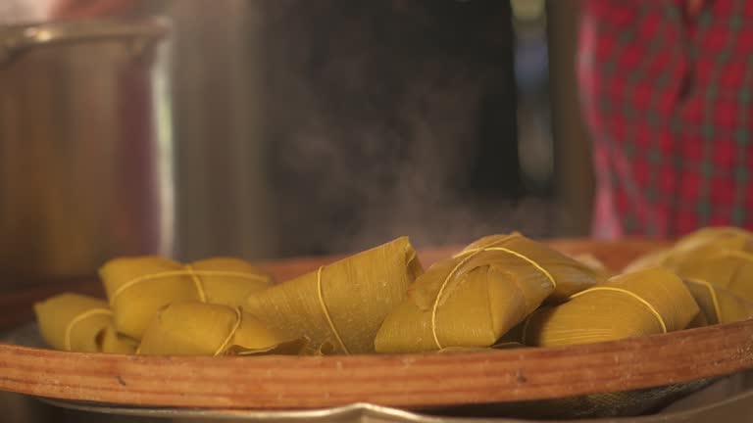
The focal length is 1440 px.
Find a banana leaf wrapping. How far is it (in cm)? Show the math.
Position in the image: (480, 294)
Endpoints: (375, 341), (571, 258)
Size in the image = √((571 - 375)² + (341 - 258)²) = 213 px
Physical size ≈ 11.5 cm
Distance from the camera = focal length · physical size / size in the image = 1440 · 11.5 / 213 = 77.7 cm
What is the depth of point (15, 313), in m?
0.996
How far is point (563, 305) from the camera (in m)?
0.801
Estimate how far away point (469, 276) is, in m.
0.781
